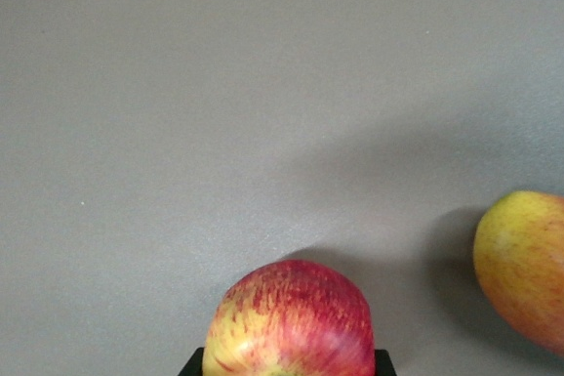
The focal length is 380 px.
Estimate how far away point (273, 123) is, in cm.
19.3
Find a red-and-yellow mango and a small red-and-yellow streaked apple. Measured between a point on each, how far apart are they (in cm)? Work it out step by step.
Red-and-yellow mango: pixel (560, 280), depth ≈ 13.4 cm
Small red-and-yellow streaked apple: pixel (289, 360), depth ≈ 12.8 cm
Gap in the image plane ≈ 10.0 cm
Depth gap = 13.4 - 12.8 = 0.6 cm
Distance = sqrt(gap in the image plane^2 + depth gap^2) = sqrt(10.0^2 + 0.6^2) = 10.0 cm
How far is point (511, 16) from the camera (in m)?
0.176
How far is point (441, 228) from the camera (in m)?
0.186
